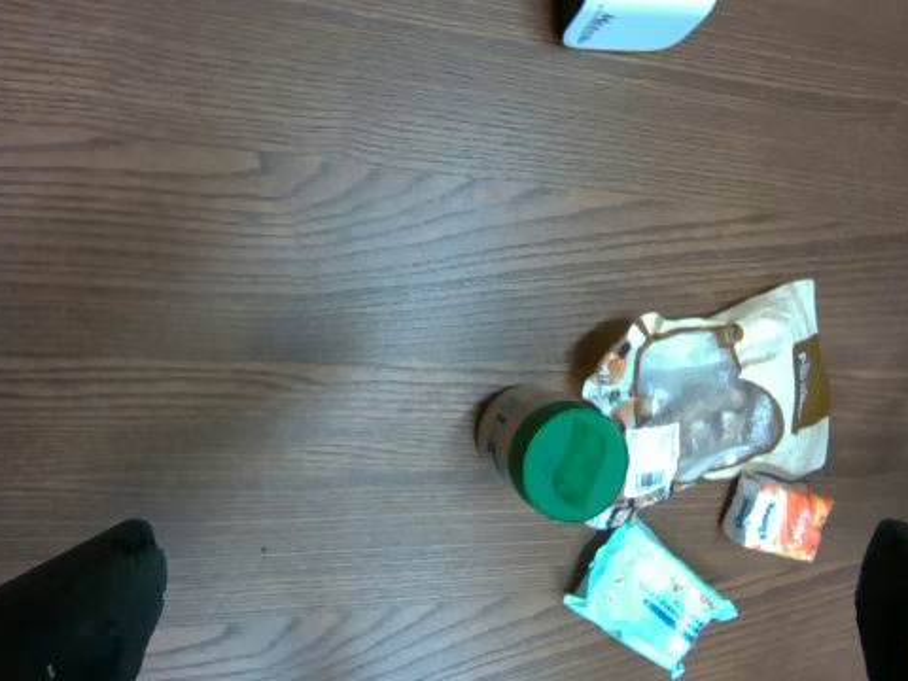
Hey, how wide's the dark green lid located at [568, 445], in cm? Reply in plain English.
Measured across, the dark green lid located at [568, 445] comes to 6.6 cm.
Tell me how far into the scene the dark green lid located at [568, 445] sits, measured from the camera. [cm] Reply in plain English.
Looking through the camera, the dark green lid located at [568, 445] is about 33.8 cm away.
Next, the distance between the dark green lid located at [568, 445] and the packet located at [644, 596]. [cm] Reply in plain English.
From the dark green lid located at [568, 445] to the packet located at [644, 596] it is 17.2 cm.
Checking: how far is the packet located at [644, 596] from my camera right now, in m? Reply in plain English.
The distance between the lens and the packet located at [644, 596] is 0.435 m.
